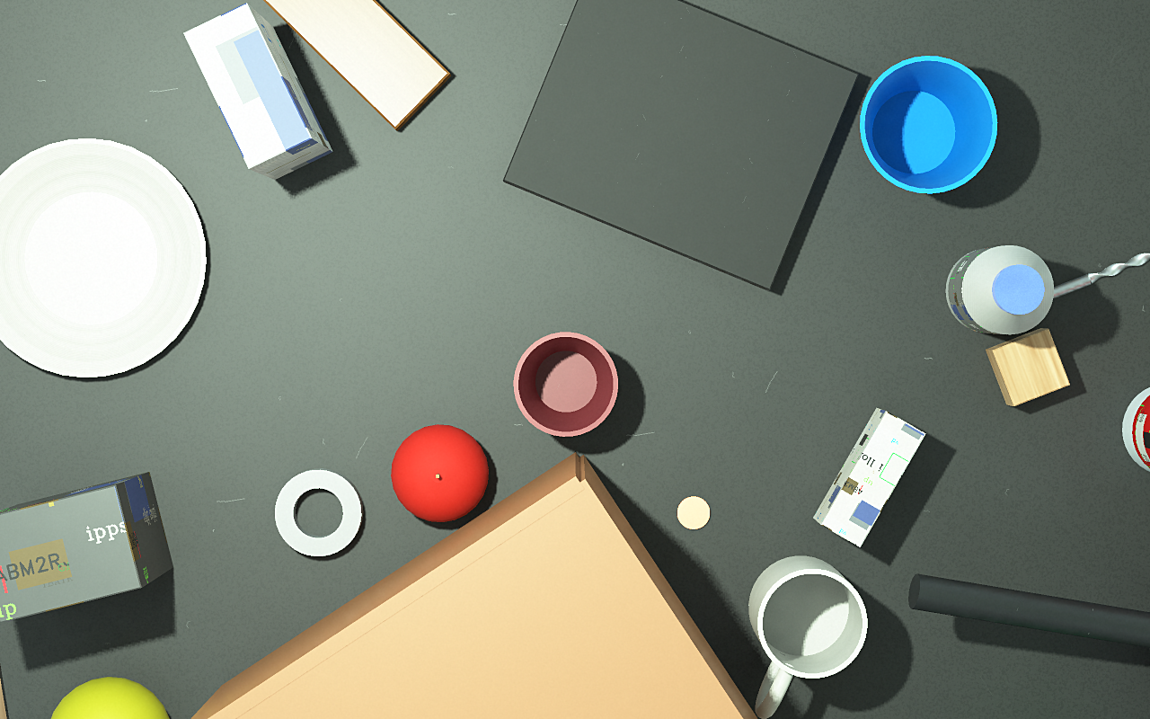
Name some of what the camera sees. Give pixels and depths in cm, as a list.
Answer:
- block [1028, 367]: 217.5 cm
- cup [928, 124]: 220.6 cm

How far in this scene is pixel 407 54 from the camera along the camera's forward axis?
7.166ft

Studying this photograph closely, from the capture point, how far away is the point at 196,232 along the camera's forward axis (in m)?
2.189

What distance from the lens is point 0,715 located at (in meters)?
2.876

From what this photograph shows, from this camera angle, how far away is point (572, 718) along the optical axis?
1.904 meters

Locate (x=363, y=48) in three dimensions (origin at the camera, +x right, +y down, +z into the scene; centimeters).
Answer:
(-13.5, -19.9, 218.4)

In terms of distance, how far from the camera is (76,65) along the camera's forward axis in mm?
2210

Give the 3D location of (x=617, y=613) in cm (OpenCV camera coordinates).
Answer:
(2.4, 14.1, 190.3)

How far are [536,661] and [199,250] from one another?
1.415 ft

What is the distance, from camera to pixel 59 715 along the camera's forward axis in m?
2.160

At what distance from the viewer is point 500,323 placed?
7.259 ft

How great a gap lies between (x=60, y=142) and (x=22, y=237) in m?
0.069

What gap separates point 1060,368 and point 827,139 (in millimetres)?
207

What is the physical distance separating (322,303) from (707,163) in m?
0.266

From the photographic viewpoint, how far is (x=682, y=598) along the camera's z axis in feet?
7.268
